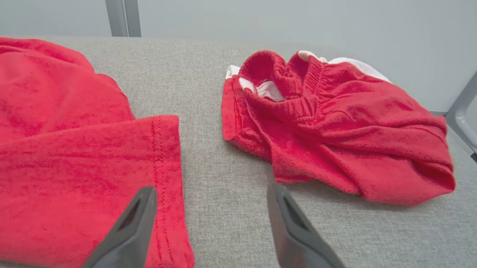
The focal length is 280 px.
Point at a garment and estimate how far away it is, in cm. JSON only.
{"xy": [317, 115], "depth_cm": 19.0}
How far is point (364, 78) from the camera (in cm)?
26.9
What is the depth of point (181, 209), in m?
0.169
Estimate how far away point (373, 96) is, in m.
0.204
